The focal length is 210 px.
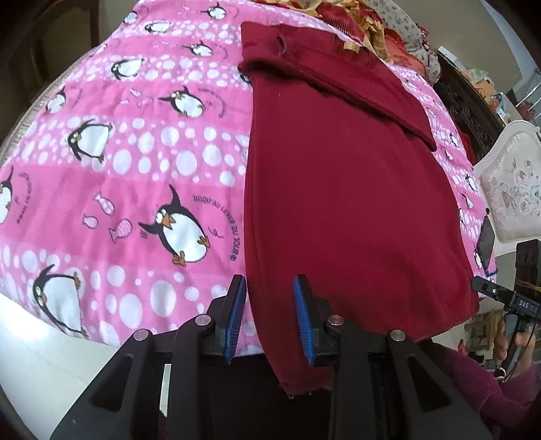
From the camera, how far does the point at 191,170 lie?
0.157m

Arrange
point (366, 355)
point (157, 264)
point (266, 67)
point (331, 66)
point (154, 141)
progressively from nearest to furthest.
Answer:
point (366, 355)
point (157, 264)
point (154, 141)
point (266, 67)
point (331, 66)

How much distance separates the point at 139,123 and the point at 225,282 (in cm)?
16.6

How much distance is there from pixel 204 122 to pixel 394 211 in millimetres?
212

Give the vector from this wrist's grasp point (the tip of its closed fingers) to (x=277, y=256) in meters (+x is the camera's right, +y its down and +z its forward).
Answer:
(0.005, -0.015, 0.010)

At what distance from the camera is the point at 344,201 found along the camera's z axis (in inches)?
6.80

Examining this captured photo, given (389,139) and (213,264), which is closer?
(213,264)

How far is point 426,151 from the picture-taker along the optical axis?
0.269 meters

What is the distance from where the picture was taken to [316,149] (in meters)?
0.187

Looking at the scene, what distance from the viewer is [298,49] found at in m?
0.223

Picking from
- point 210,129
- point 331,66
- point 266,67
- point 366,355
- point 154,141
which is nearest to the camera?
point 366,355

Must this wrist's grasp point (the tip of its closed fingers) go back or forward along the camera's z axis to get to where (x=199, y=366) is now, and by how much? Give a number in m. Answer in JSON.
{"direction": "back", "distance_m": 0.079}

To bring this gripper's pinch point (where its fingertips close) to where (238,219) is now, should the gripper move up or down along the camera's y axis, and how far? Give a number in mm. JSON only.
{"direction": "up", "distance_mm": 40}

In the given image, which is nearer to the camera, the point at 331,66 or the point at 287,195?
the point at 287,195

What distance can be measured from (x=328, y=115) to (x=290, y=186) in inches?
4.63

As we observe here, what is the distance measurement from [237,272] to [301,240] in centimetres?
5.2

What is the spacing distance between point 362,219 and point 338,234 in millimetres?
31

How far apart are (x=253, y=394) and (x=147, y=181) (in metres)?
0.178

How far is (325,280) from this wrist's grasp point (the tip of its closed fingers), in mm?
45

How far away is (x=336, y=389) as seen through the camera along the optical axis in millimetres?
45

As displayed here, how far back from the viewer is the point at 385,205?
188 mm

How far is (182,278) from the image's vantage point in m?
0.128

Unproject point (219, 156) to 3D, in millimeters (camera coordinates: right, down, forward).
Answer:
(-44, -61, 169)

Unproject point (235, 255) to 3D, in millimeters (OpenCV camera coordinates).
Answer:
(-25, 20, 146)

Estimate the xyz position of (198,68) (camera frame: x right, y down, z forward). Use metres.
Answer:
(-0.093, -0.206, 0.200)

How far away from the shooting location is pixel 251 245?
14.2 centimetres

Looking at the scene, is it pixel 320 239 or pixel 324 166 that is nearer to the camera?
pixel 320 239
